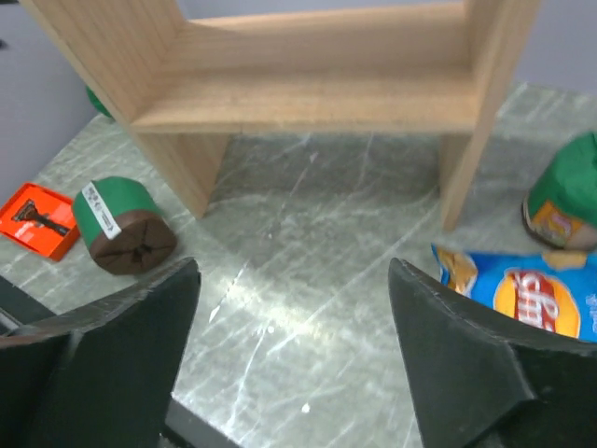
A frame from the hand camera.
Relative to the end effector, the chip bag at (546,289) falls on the right.
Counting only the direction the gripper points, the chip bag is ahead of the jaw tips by 13.3 centimetres.
